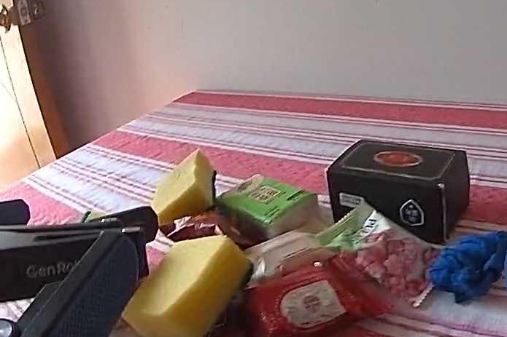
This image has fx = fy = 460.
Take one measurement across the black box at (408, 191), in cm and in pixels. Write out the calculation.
True span ≈ 10.0 cm
Edges: (328, 181), (468, 199)
Span in the image = √((468 − 328)² + (199 − 181)²) = 141 px
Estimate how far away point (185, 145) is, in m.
0.508
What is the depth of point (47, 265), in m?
0.148
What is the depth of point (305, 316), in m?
0.218
